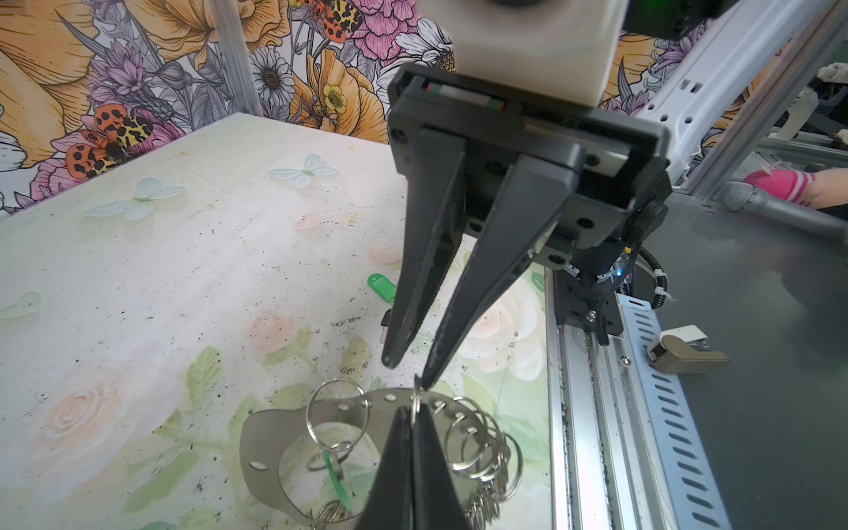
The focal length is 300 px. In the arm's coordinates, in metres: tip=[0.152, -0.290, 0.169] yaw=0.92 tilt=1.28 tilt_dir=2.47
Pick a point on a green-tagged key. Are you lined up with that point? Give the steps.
Green-tagged key: pixel (384, 288)
Where the gripper would land if lowered straight down: (396, 516)
Gap right in the picture ≈ -0.024 m
Gap up in the picture ≈ 0.203 m
Picture right, in the arm's axes = (cos(yaw), sin(yaw)) = (cos(0.92), sin(0.92)) = (0.606, 0.796)
Picture up, in the arm's axes = (-sin(yaw), cos(yaw)) = (-0.796, 0.606)
Move = gap right × picture right + gap up × picture up = -0.024 × (0.606, 0.796) + 0.203 × (-0.796, 0.606) = (-0.176, 0.104) m
New position = tip + move = (0.152, -0.290) + (-0.176, 0.104) = (-0.024, -0.186) m
Length of the move = √((-0.176)² + 0.104²) = 0.204 m
Lined up (within 0.02 m)? 0.204 ≥ 0.02, so no
